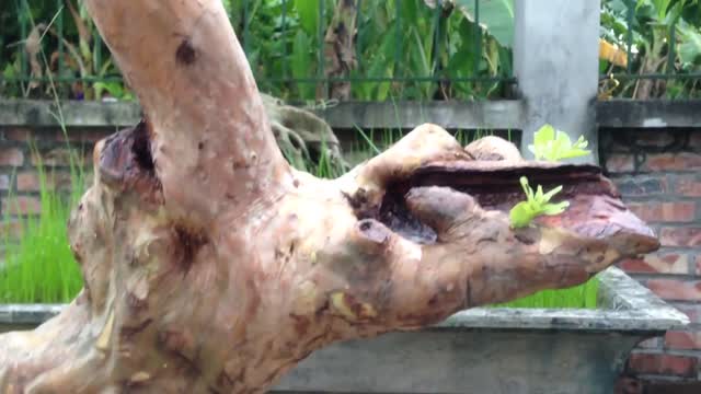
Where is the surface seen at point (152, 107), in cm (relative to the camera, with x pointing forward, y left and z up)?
(101, 22, 10)

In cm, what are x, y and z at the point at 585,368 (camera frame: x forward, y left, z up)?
(173, -45, -33)

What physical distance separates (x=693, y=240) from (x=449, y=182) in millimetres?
1944

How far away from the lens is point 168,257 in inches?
40.9

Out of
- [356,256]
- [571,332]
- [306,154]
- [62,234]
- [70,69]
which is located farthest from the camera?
[70,69]

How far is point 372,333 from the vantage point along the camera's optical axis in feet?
3.36

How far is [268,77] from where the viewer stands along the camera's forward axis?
2969mm

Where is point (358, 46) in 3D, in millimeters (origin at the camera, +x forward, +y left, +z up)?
(2865, -26, 476)

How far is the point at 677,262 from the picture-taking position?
106 inches

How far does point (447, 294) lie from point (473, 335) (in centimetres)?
83

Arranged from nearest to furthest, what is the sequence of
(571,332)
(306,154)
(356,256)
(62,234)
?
(356,256) → (571,332) → (62,234) → (306,154)

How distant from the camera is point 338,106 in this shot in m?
2.71

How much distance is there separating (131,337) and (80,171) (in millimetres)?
1505

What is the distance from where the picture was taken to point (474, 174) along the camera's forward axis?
0.95 m

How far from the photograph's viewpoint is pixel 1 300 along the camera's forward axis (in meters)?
2.04

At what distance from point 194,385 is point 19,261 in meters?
1.15

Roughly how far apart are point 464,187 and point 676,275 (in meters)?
1.96

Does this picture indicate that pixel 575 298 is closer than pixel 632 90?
Yes

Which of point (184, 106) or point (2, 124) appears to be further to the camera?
point (2, 124)

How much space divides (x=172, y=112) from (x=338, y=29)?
1.94m

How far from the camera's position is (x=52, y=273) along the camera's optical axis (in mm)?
2049

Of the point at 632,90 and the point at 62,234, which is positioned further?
the point at 632,90

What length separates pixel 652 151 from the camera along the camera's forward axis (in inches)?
106
